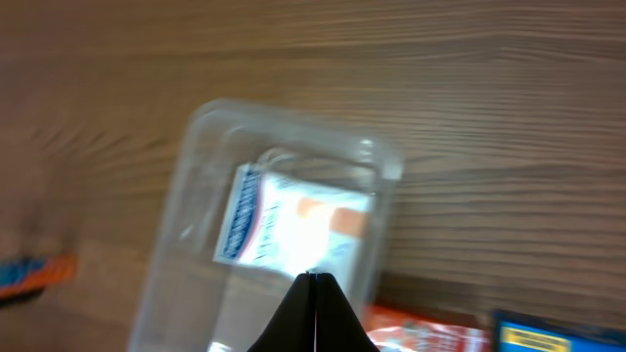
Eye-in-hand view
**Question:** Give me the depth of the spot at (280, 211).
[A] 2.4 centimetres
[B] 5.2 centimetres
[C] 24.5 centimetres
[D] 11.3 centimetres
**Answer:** [C]

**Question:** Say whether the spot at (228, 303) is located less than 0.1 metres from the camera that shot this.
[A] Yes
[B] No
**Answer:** [B]

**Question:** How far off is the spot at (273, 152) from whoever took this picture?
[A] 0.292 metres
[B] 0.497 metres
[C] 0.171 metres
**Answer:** [A]

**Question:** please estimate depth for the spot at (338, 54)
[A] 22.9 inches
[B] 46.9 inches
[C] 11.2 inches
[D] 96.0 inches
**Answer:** [C]

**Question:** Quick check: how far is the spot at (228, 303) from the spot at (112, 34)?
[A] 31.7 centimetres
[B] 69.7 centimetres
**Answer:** [A]

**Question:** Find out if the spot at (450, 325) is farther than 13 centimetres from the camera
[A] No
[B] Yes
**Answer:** [B]

